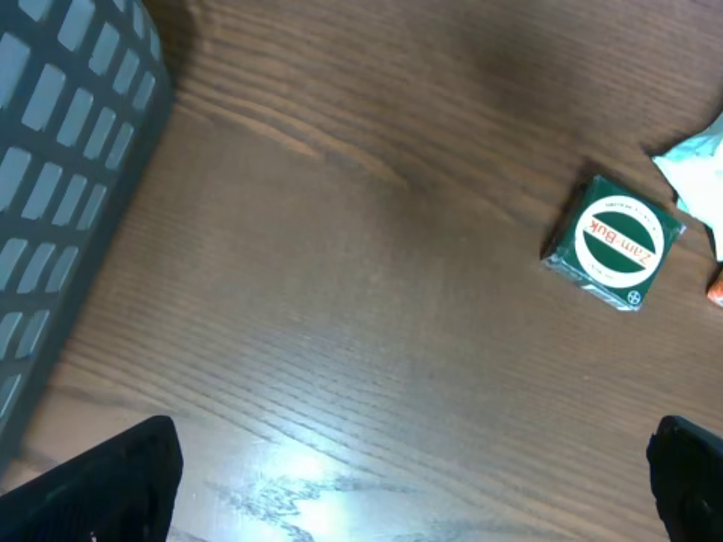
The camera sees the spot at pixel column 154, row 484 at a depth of 9.1 centimetres.
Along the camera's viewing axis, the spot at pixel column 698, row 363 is 29.9 centimetres out.
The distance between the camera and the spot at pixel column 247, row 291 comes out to 31.9 centimetres.
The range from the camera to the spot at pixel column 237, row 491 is 30.9 centimetres.
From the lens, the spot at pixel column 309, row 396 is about 31.1 centimetres away.
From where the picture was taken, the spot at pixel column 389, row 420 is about 30.7 centimetres away.
